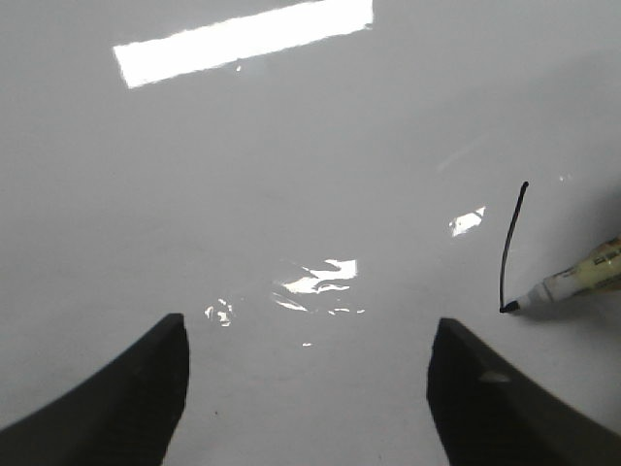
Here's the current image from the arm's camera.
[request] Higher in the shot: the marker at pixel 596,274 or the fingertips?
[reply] The marker at pixel 596,274
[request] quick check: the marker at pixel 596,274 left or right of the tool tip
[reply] Right
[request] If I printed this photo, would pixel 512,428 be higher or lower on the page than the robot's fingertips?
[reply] Lower
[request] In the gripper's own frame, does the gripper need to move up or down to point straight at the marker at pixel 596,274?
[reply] Down
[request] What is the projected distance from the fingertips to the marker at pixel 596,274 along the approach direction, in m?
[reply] Approximately 0.141 m
